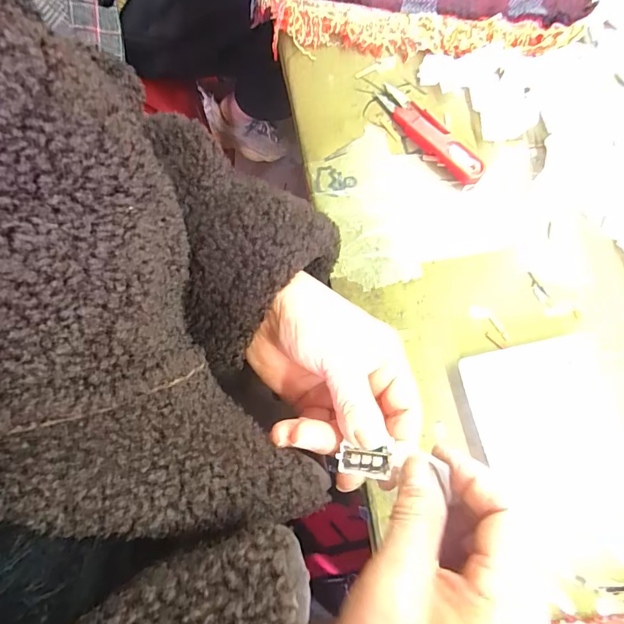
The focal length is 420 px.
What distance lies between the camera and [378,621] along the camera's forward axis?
151mm

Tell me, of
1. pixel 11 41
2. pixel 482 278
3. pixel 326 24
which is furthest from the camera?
pixel 326 24

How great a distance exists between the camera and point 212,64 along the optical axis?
0.640 m

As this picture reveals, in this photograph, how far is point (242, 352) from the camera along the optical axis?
0.235m

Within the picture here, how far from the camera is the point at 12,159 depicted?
112mm

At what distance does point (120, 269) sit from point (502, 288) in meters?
0.265

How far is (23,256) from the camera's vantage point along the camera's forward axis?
0.392 feet

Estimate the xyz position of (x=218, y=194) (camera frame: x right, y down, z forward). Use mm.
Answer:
(-51, -64, 231)

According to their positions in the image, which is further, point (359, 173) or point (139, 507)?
point (359, 173)

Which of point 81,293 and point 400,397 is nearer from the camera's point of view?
point 81,293

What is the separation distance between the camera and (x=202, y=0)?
0.566 metres

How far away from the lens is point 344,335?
0.746ft

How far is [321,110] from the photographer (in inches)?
13.23

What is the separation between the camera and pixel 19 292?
0.391 ft

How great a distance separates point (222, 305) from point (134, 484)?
0.101 meters

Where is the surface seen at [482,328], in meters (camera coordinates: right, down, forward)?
(0.124, 0.012, 0.306)

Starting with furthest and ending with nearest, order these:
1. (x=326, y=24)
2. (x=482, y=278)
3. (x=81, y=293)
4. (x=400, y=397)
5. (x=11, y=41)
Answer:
(x=326, y=24)
(x=482, y=278)
(x=400, y=397)
(x=81, y=293)
(x=11, y=41)

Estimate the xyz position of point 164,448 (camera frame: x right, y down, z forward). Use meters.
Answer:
(-0.053, 0.049, 0.151)

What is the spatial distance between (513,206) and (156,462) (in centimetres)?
30.9

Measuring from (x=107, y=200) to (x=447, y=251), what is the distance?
0.803ft

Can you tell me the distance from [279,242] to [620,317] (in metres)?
0.263

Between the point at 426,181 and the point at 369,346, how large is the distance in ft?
0.536
